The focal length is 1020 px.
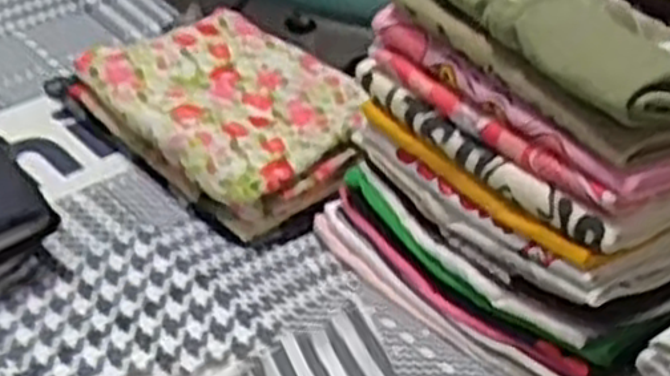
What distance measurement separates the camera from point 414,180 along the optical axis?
2.521 ft

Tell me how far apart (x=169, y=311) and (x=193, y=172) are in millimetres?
126

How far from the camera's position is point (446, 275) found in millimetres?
765

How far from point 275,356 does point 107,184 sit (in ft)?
0.86

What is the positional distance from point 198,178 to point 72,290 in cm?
13.3

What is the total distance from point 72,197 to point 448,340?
34.6cm

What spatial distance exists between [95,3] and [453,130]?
1.805 feet

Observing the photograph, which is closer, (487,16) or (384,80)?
(487,16)

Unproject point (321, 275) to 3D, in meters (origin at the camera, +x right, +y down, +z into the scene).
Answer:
(-0.011, 0.071, 0.822)

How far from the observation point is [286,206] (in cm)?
83.7

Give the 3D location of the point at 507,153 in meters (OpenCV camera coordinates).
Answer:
(0.117, -0.023, 0.690)

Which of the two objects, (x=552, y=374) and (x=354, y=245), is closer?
(x=552, y=374)

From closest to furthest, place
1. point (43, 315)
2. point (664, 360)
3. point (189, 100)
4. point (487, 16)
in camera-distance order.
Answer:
point (664, 360)
point (487, 16)
point (43, 315)
point (189, 100)

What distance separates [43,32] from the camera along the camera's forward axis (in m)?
1.08

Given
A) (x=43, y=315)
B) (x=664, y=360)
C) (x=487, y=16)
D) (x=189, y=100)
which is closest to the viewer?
(x=664, y=360)

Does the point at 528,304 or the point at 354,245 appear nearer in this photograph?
the point at 528,304

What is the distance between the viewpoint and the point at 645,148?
620 millimetres

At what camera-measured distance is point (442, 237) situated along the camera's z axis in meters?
0.76

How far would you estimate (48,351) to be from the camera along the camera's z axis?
739 mm

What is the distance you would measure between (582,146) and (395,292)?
0.22m

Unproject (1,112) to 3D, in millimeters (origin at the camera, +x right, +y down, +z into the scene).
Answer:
(-304, -68, 969)

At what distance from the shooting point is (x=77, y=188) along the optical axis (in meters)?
0.89

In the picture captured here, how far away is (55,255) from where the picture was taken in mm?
824
